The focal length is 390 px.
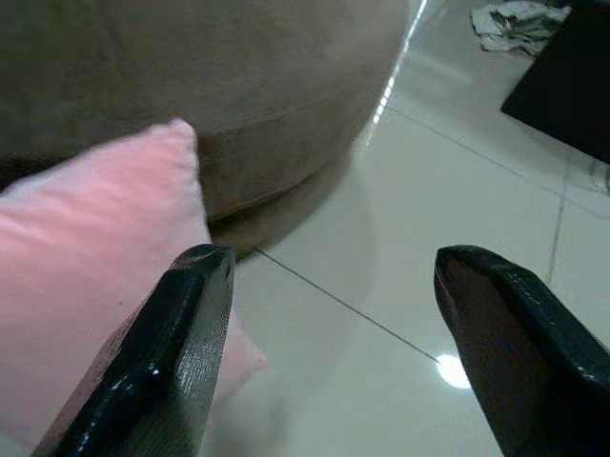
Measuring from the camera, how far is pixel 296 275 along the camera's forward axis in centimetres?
66.3

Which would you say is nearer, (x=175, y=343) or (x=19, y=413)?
(x=175, y=343)

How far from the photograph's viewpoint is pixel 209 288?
0.076 metres

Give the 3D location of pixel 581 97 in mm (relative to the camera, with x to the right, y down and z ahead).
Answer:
(683, -304, 935)

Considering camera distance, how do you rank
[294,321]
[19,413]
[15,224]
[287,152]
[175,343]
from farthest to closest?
[294,321], [287,152], [19,413], [15,224], [175,343]

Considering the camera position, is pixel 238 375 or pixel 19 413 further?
pixel 238 375

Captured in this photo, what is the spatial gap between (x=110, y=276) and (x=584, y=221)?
1006 millimetres

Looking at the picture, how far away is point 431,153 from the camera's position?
905mm

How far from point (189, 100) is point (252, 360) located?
1.154 ft

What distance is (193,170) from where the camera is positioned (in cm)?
29.5

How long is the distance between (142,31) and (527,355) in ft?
1.172

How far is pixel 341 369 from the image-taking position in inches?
23.04

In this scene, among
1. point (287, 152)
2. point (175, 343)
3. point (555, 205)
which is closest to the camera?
point (175, 343)

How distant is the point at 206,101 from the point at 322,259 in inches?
16.53

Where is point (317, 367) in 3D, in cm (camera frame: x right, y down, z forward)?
(2.2, 22.0, 57.9)

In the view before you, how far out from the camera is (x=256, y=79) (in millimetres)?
352

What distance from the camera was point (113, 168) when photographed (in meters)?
0.269

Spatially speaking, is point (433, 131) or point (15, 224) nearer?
point (15, 224)

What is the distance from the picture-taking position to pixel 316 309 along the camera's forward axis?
63.3 cm

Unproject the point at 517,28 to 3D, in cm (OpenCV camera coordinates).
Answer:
(69.6, -62.9, 124.0)

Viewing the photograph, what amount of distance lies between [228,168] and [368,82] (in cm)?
20.7

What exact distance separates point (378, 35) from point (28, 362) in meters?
0.469

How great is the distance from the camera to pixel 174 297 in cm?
6.9
